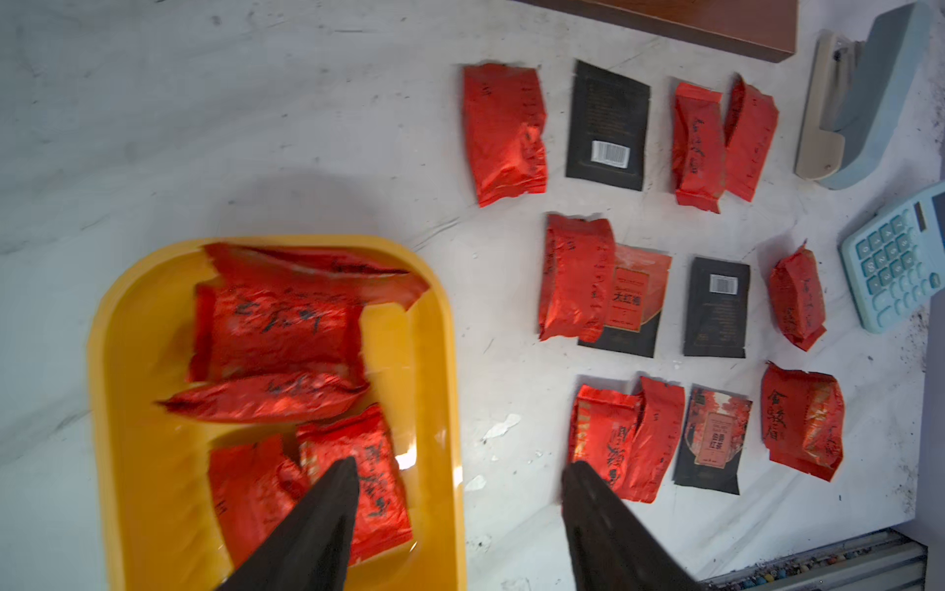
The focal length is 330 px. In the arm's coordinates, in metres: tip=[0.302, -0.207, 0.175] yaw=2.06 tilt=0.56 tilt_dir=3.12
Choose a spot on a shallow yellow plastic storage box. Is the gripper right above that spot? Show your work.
Shallow yellow plastic storage box: at (165, 550)
Where the gripper would land: (402, 369)
Offset right in the image ≈ -0.130 m
Offset up in the image ≈ -0.080 m
Image right, in the arm's axes = (cos(yaw), sin(yaw)) = (cos(2.06), sin(2.06)) = (-0.470, 0.883)
Image up, in the arm's axes = (-sin(yaw), cos(yaw)) = (-0.883, -0.470)
Move = offset right × image right + offset up × image up = -0.130 × (-0.470, 0.883) + (-0.080) × (-0.883, -0.470) = (0.132, -0.077) m
Target = tip + move = (0.302, -0.207) + (0.132, -0.077) = (0.434, -0.284) m
Distance to move = √(0.132² + (-0.077)²) = 0.153 m
Lined up (within 0.02 m)? 0.153 ≥ 0.02, so no
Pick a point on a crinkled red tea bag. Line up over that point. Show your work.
Crinkled red tea bag: at (802, 399)
Where the gripper would land: (402, 369)
Offset right in the image ≈ 0.373 m
Offset up in the image ≈ -0.042 m
Image right, in the arm's axes = (cos(yaw), sin(yaw)) = (cos(2.06), sin(2.06)) = (-0.470, 0.883)
Image up, in the arm's axes = (-sin(yaw), cos(yaw)) = (-0.883, -0.470)
Move = offset right × image right + offset up × image up = 0.373 × (-0.470, 0.883) + (-0.042) × (-0.883, -0.470) = (-0.138, 0.349) m
Target = tip + move = (0.302, -0.207) + (-0.138, 0.349) = (0.164, 0.142) m
Distance to move = √((-0.138)² + 0.349²) = 0.375 m
Already lined up (within 0.02 m)? 0.375 ≥ 0.02, so no
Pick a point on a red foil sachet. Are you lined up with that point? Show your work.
Red foil sachet: at (503, 105)
Where the gripper would land: (402, 369)
Offset right in the image ≈ 0.065 m
Offset up in the image ≈ 0.173 m
Image right, in the arm's axes = (cos(yaw), sin(yaw)) = (cos(2.06), sin(2.06)) = (-0.470, 0.883)
Image up, in the arm's axes = (-sin(yaw), cos(yaw)) = (-0.883, -0.470)
Move = offset right × image right + offset up × image up = 0.065 × (-0.470, 0.883) + 0.173 × (-0.883, -0.470) = (-0.183, -0.024) m
Target = tip + move = (0.302, -0.207) + (-0.183, -0.024) = (0.119, -0.231) m
Distance to move = √((-0.183)² + (-0.024)²) = 0.185 m
Lined up (within 0.02 m)? 0.185 ≥ 0.02, so no
